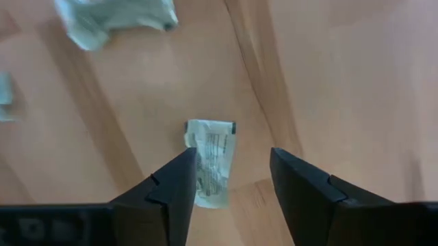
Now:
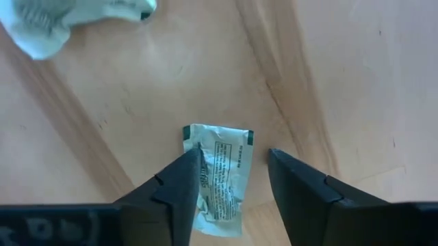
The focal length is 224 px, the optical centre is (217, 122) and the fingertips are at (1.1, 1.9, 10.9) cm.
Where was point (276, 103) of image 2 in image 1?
[258, 101]
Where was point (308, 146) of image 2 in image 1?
[283, 138]
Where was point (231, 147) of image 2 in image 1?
[218, 137]
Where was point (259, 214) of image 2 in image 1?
[240, 194]
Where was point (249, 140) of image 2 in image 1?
[233, 130]
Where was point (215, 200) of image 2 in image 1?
[207, 180]
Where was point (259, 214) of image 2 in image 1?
[240, 193]
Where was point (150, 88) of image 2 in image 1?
[164, 84]
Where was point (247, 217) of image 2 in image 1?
[231, 195]
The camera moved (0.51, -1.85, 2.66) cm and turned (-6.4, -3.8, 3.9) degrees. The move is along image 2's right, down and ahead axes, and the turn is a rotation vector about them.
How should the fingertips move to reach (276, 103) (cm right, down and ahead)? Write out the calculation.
Match in image 1: (258, 101)
Lens distortion: small
Without the rotation = (258, 101) rotated by (6.4, 3.8, -3.9) degrees = (272, 72)
Parallax in y = 72 - 103 = -31 px
Pixels from centre = 72 - 122 = -50 px
Depth = (focal length · move down - pixels from centre · move ahead) / parallax = (224 · (-1.85) - (-50) · 2.66) / (-31) = (-414.4 - (-133)) / (-31) = -281.4 / (-31) = 9.1 cm
Right of the camera = (x - centre x) · depth / focal length = (276 - 217) · 9.1 / 224 = 2.4 cm
Down from the camera = (y - centre y) · depth / focal length = (103 - 122) · 9.1 / 224 = -0.8 cm
From the fingertips = (right, down, depth) - fingertips = (2.4, -0.8, 9.1) - (1.1, 1.9, 10.9) = (1.3, -2.7, -1.8) cm
Would the fingertips close on that exact spot? no
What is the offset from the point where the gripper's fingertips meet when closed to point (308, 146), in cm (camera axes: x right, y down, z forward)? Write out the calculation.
Match in image 1: (283, 138)
Lens distortion: small
Without the rotation = (283, 138) rotated by (6.4, 3.8, -3.9) degrees = (300, 108)
Parallax in y = 108 - 146 = -38 px
Pixels from centre = 108 - 122 = -14 px
Depth = (focal length · move down - pixels from centre · move ahead) / parallax = (224 · (-1.85) - (-14) · 2.66) / (-38) = (-414.4 - (-37.24)) / (-38) = -377.16 / (-38) = 9.9 cm
Right of the camera = (x - centre x) · depth / focal length = (308 - 217) · 9.9 / 224 = 4.0 cm
Down from the camera = (y - centre y) · depth / focal length = (146 - 122) · 9.9 / 224 = 1.1 cm
From the fingertips = (right, down, depth) - fingertips = (4.0, 1.1, 9.9) - (1.1, 1.9, 10.9) = (2.9, -0.8, -1.0) cm
Would the fingertips close on that exact spot? maybe
